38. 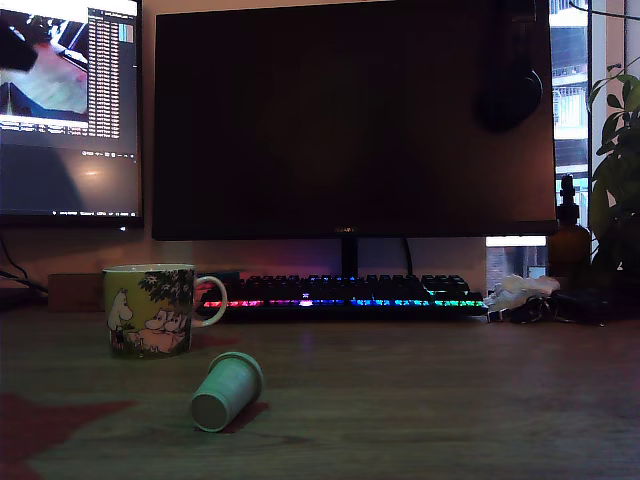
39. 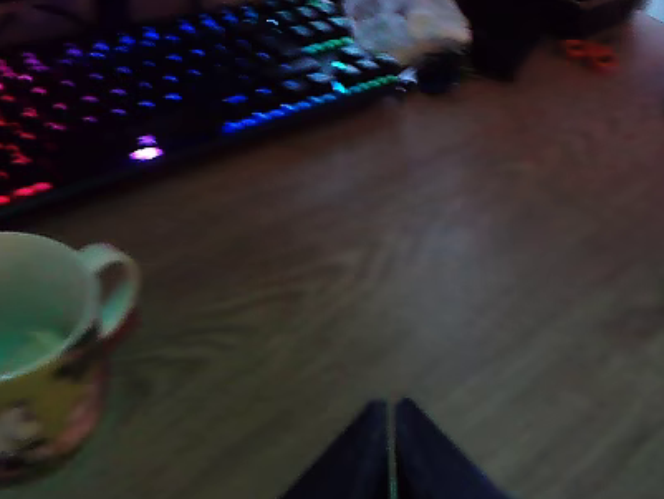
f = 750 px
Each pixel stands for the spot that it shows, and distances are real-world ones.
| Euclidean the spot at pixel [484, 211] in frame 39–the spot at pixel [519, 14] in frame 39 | 27.9 centimetres |
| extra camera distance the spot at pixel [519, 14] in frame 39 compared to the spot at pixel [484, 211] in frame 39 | 18.8 centimetres |
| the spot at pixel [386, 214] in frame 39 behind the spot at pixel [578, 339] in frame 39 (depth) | 6.6 centimetres |
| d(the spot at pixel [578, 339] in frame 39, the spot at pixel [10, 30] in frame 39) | 46.7 centimetres |
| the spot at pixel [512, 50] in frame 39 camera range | 65.5 centimetres |
